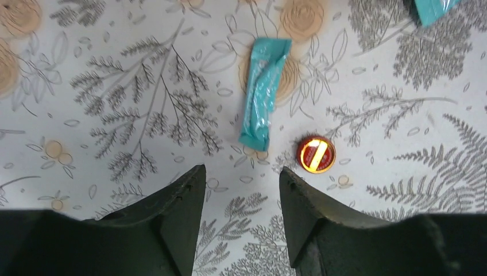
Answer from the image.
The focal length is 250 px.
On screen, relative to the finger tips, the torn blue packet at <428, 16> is higher.
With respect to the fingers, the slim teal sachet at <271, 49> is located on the right.
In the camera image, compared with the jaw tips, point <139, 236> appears lower.
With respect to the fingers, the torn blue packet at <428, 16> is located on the right.
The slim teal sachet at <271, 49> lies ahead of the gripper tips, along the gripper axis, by 0.06 m.
